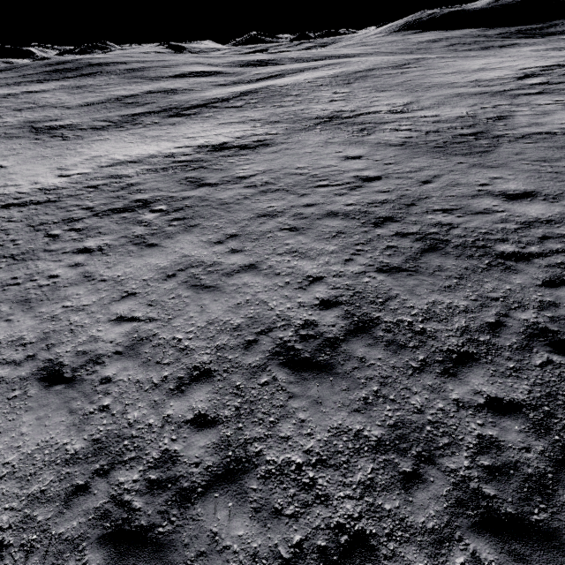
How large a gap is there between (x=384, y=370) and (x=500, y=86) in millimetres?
28494

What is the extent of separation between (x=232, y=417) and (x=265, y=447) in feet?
2.94

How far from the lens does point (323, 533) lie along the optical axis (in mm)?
4375

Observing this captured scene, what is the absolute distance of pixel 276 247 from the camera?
995cm

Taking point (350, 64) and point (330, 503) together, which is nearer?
point (330, 503)

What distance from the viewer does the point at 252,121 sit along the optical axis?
25.6 meters

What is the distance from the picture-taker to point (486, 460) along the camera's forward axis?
485cm

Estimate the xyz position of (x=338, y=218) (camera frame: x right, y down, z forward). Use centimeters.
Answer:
(217, -248, 1095)

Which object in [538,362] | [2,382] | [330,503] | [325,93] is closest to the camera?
[330,503]

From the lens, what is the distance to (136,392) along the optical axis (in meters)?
6.32

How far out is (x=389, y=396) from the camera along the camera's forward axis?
576 centimetres

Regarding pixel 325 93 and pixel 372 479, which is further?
pixel 325 93

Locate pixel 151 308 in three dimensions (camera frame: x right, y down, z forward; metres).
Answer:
(-3.84, 0.76, 8.28)

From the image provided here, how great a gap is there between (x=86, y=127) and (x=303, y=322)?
36.4m

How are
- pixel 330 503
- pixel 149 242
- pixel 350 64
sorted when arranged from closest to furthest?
pixel 330 503
pixel 149 242
pixel 350 64

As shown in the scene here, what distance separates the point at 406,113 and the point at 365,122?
2987 millimetres

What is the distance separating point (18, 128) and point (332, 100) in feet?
109

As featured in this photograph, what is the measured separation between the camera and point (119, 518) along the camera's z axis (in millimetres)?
4707

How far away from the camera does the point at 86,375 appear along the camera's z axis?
6.77 m

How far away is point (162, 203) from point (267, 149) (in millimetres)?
8472

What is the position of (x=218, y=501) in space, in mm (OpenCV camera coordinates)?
(-1079, 3698, 4762)

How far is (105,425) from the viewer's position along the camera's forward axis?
5828 mm
